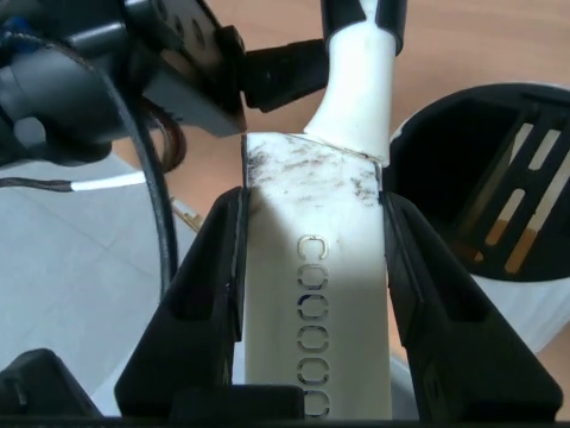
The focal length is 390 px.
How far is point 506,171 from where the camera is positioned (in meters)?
0.232

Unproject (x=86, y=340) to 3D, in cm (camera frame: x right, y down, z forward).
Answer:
(-62.1, 39.6, 120.3)

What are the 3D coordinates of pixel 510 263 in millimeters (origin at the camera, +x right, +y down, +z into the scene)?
(120, 26, 205)

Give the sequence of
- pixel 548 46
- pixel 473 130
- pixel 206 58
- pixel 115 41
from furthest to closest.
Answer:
pixel 548 46 → pixel 473 130 → pixel 206 58 → pixel 115 41

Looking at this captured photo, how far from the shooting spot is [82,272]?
1.096 m

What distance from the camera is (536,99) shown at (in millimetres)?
244

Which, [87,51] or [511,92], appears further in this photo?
[511,92]

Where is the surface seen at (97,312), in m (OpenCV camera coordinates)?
(-0.575, 0.302, 1.188)

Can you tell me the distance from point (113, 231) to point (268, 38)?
0.690m

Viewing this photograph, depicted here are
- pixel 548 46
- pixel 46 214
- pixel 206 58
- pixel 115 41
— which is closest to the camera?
pixel 115 41

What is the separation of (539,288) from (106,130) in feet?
0.762

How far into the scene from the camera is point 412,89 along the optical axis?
55.8 cm

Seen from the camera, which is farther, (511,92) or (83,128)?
(511,92)

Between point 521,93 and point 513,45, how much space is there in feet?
1.217

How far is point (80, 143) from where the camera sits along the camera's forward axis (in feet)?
0.622

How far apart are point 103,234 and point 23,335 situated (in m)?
0.362

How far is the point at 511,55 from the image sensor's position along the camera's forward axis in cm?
53.0

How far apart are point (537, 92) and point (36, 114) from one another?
284 mm

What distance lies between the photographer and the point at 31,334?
1081mm

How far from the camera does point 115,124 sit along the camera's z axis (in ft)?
0.600

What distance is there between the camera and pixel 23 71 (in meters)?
0.161

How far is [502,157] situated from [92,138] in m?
0.232

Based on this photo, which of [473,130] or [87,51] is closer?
[87,51]
